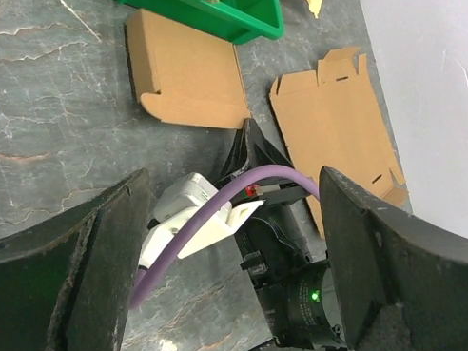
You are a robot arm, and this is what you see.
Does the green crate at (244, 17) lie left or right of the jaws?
right
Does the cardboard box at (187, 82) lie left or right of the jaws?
left
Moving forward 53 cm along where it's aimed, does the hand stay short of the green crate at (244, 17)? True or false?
false
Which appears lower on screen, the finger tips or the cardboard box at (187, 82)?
the finger tips
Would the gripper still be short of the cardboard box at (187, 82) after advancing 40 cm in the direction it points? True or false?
false
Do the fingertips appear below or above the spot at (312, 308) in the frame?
above
